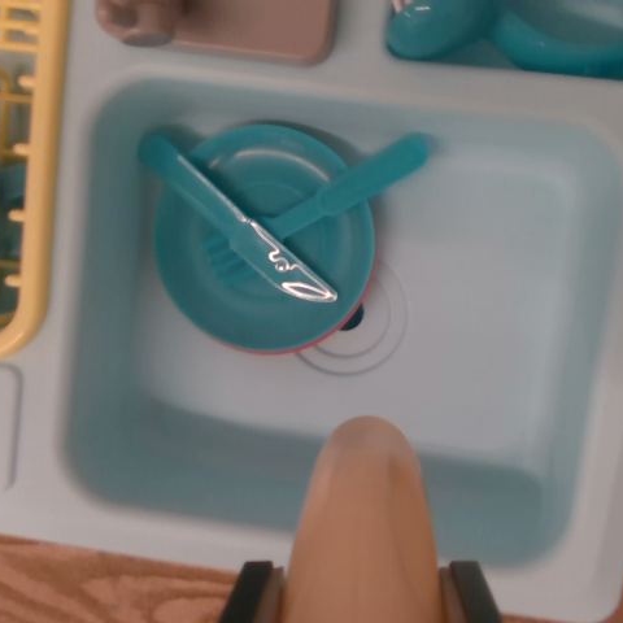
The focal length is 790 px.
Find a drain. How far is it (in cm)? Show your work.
Pixel: (360, 347)
Endpoints: (329, 371), (402, 290)
Apparent size = sqrt((402 - 329)^2 + (371 - 290)^2) = 109 px
Physical size ≈ 5.0 cm
Distance = focal length * physical size / apparent size = 790 * 5.0 / 109 = 36.2 cm
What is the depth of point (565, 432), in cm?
33.0
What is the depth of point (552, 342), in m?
0.35
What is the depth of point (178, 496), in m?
0.34
